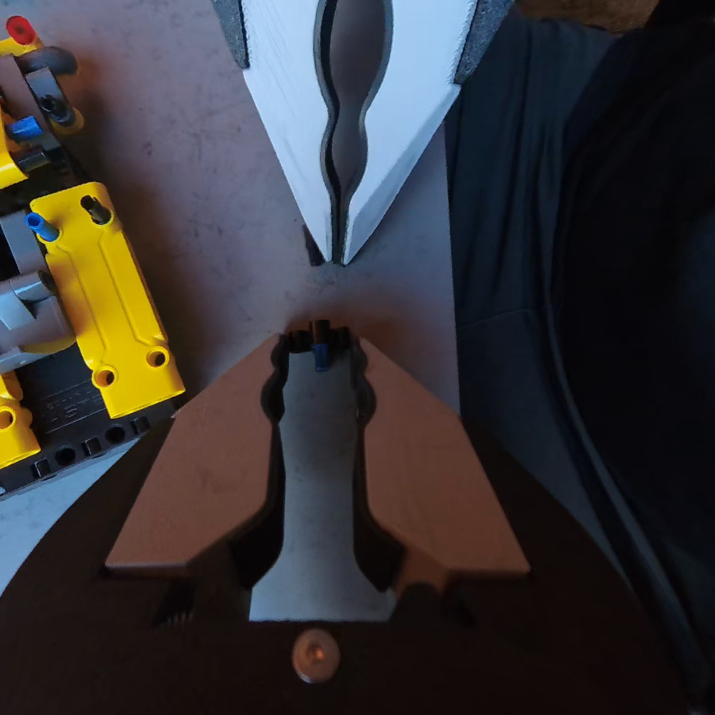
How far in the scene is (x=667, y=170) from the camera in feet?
0.667

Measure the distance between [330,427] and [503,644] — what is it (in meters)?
0.105

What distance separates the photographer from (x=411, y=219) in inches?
6.49

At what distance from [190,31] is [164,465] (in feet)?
0.588

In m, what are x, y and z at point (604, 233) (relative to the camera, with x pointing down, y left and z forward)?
(-0.063, -0.127, 0.227)

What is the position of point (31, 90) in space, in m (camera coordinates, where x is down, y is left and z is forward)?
(-0.084, 0.105, 0.122)

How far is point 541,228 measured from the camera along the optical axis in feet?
0.864

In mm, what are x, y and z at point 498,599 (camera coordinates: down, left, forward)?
(37, -21, 60)

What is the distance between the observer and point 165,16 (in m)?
0.163

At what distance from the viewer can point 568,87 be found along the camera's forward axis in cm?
27.7

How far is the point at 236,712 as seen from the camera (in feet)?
0.136

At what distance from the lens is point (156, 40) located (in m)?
0.162

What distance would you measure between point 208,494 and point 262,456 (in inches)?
0.54

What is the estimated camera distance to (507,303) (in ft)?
0.872

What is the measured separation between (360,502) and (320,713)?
3.4 centimetres

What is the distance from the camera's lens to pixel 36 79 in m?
0.122

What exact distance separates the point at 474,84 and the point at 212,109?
0.187 m

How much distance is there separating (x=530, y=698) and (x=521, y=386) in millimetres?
221
